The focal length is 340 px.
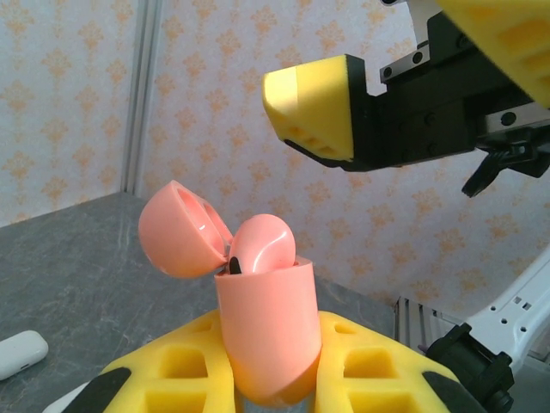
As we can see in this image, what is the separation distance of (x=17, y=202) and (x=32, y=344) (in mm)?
372

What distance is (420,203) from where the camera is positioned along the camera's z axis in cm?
67.4

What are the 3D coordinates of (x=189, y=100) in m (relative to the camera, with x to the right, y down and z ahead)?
(-0.191, -0.251, 0.791)

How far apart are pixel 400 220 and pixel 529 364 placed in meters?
0.352

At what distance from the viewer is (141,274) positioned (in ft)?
1.908

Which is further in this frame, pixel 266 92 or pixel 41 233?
pixel 41 233

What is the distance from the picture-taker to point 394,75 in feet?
0.638

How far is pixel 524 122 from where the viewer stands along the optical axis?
0.141 m

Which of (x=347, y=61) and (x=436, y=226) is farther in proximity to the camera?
(x=436, y=226)

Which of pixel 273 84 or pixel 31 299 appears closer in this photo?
pixel 273 84

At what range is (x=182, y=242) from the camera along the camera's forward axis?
0.236ft

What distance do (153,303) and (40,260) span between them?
7.99 inches

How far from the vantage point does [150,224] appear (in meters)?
0.074

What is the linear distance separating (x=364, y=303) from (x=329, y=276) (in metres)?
0.120

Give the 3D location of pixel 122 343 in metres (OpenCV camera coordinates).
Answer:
(-0.195, 0.180, 0.442)

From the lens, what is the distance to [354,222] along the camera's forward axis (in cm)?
73.0

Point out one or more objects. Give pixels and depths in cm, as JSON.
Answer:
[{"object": "coral charging case", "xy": [267, 331], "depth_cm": 6.2}, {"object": "lid", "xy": [175, 228], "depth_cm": 7.2}]

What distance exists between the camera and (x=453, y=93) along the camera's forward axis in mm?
159
